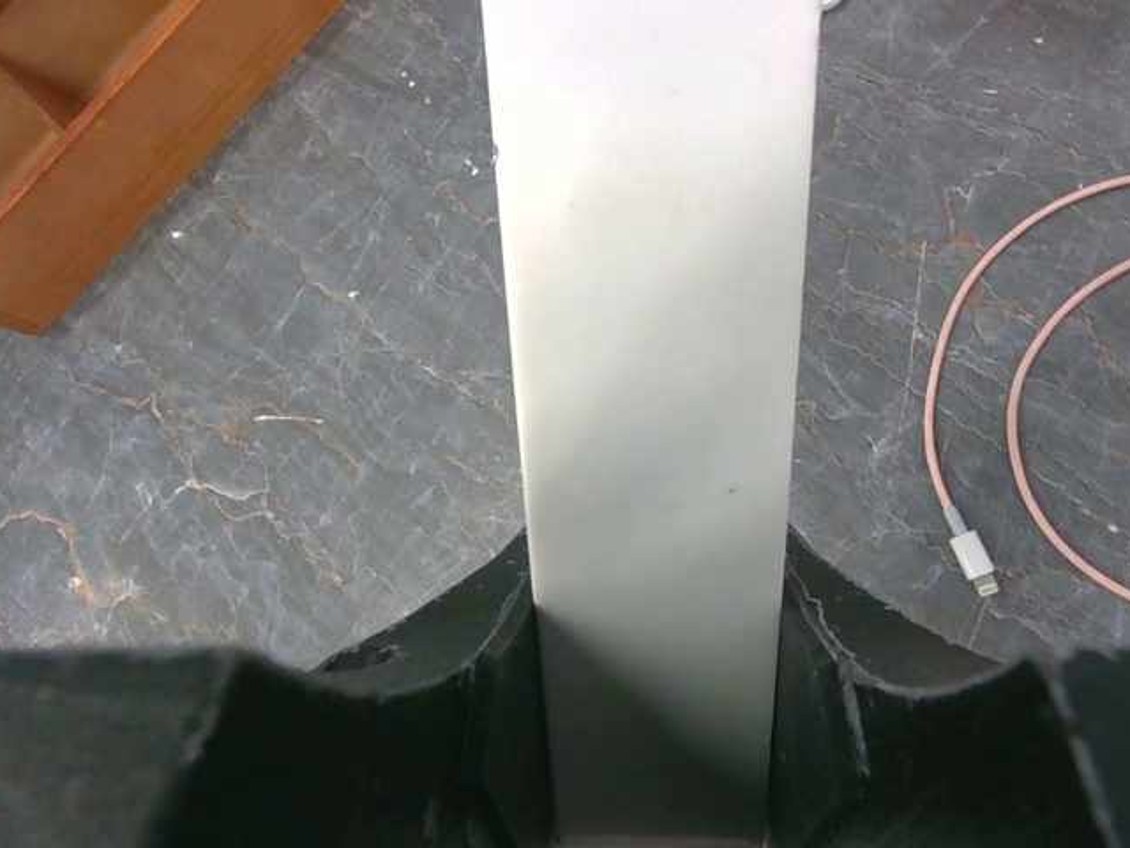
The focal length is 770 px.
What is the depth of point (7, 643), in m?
0.321
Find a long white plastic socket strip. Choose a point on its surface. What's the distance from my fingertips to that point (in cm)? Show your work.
Where the fingertips would meet: pixel (660, 512), depth ≈ 15.0 cm
Long white plastic socket strip: pixel (648, 89), depth ≈ 7.1 cm
Ahead = object depth - fingertip depth = 7.1 - 15.0 = -7.9 cm
Right of the fingertips ≈ 0.0 cm
Down from the fingertips ≈ -4.8 cm
Distance = sqrt(ahead^2 + right^2 + down^2) = sqrt((-7.9)^2 + 0.0^2 + (-4.8)^2) = 9.2 cm
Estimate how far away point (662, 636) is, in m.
0.095
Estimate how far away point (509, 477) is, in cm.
29.1
